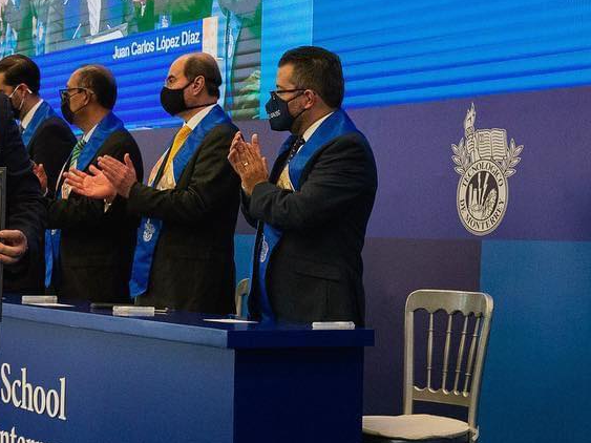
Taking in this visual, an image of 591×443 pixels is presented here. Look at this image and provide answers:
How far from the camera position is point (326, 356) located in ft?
12.9

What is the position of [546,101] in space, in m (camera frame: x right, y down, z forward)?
(1.04, -0.50, 6.21)

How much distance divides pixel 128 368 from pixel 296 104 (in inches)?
39.6

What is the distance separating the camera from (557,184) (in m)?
6.17

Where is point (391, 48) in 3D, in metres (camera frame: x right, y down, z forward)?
(0.45, -0.83, 7.02)

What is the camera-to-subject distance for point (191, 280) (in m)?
5.35

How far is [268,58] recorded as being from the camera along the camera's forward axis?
774 cm

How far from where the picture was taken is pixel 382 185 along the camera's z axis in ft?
23.3

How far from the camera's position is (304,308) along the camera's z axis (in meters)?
4.54

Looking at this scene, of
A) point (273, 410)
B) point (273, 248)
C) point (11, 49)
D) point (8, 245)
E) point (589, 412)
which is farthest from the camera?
point (11, 49)

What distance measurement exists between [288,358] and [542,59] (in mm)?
2809

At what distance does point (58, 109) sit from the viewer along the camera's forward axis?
9968 millimetres

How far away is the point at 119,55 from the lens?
9021 mm

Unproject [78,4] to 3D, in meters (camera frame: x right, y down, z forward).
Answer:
(-1.44, -1.45, 9.54)

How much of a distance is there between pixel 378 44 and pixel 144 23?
85.0 inches

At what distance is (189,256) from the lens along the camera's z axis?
17.5 ft

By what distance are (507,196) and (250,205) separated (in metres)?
2.19

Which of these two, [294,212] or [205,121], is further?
[205,121]

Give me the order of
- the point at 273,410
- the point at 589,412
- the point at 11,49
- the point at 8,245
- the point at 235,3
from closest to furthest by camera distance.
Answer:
the point at 8,245
the point at 273,410
the point at 589,412
the point at 235,3
the point at 11,49

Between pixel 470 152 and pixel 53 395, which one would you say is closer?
pixel 53 395

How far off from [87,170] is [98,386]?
112 centimetres

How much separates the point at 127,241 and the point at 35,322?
116 cm
